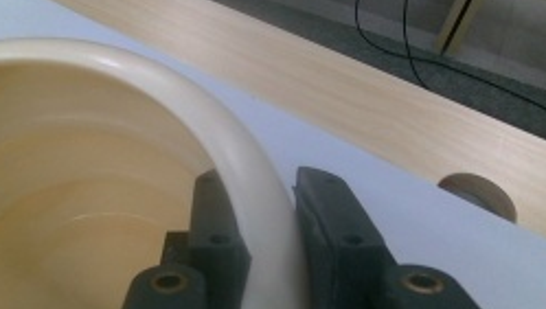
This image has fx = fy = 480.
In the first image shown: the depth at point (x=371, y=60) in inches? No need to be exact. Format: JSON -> {"value_in": 56}
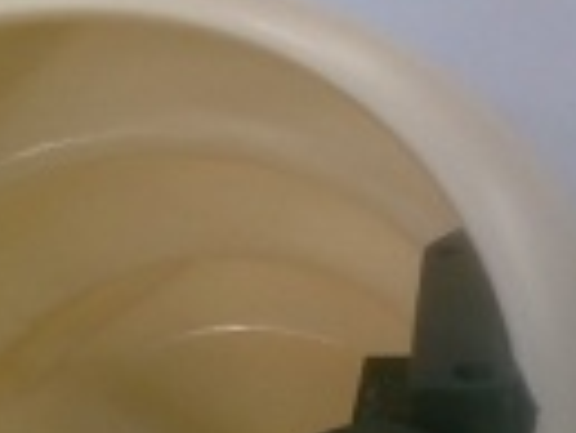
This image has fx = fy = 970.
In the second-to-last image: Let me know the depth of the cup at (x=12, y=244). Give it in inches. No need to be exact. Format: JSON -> {"value_in": 6}
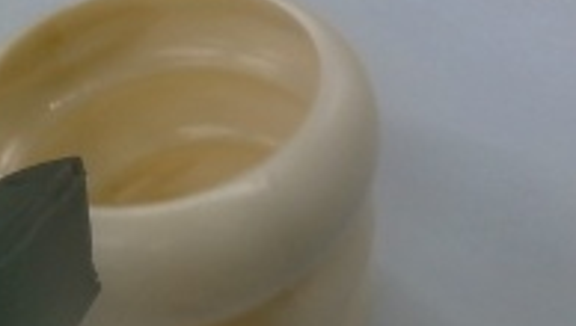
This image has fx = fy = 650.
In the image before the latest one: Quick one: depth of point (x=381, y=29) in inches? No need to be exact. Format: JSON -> {"value_in": 9}
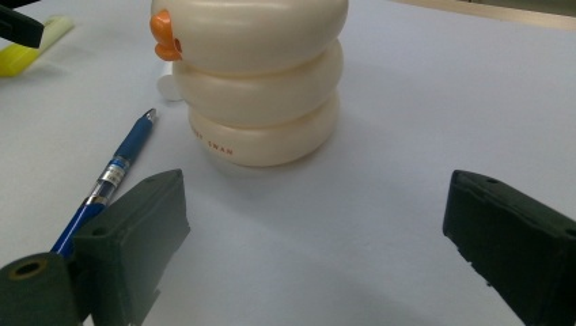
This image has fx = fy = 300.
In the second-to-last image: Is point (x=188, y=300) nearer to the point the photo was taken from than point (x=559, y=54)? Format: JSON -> {"value": true}
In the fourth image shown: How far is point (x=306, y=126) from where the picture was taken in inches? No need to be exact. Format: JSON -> {"value_in": 7}
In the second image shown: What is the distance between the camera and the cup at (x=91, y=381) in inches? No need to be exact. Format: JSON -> {"value_in": 7}
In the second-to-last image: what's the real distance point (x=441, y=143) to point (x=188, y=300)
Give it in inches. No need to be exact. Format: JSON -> {"value_in": 6}
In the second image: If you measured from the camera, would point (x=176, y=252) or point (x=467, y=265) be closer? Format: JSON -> {"value": "point (x=467, y=265)"}
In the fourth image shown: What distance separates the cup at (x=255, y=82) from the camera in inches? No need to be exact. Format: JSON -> {"value_in": 6}
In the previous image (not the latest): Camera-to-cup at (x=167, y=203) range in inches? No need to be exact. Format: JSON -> {"value_in": 5}
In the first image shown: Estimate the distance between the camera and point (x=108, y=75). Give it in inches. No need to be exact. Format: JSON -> {"value_in": 5}
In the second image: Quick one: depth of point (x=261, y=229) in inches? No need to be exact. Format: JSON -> {"value_in": 7}
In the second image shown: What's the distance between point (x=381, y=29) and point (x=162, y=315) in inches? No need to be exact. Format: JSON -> {"value_in": 4}
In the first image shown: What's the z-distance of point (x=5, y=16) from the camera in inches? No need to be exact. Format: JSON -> {"value_in": 13}
